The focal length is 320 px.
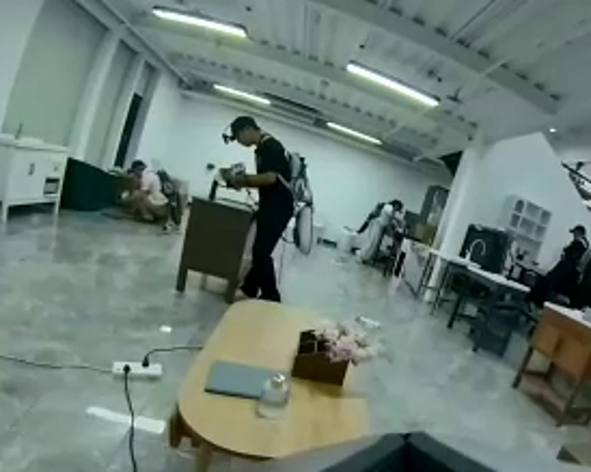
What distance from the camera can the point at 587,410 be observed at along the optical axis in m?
1.427

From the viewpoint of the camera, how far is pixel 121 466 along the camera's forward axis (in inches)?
36.37

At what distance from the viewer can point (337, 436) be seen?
0.694 m

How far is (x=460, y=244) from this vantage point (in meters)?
4.166

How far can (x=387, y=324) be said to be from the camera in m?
2.935

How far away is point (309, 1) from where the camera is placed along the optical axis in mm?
2591

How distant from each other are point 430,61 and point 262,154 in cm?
224.6

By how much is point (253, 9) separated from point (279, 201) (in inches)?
100.38

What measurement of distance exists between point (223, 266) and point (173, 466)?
1.655 meters

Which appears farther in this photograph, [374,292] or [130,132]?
[130,132]

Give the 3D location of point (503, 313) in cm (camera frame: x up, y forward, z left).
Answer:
(-80.0, 283.6, -212.3)

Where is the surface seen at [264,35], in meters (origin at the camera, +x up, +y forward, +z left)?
(2.621, 4.108, 0.518)

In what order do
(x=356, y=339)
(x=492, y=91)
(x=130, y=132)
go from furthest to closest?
(x=130, y=132), (x=492, y=91), (x=356, y=339)

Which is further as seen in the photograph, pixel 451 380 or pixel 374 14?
pixel 374 14

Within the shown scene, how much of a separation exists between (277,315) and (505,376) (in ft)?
6.911

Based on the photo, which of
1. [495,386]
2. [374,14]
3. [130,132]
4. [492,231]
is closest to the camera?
[495,386]

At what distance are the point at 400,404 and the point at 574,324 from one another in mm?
1297

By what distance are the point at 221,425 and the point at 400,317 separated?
2.832 metres

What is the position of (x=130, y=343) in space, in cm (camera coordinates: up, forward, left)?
(-54.8, 170.0, 90.3)

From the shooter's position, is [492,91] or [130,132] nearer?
[492,91]

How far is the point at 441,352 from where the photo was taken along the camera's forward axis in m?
2.460

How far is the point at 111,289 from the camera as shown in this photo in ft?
7.538

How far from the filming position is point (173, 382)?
1.459m
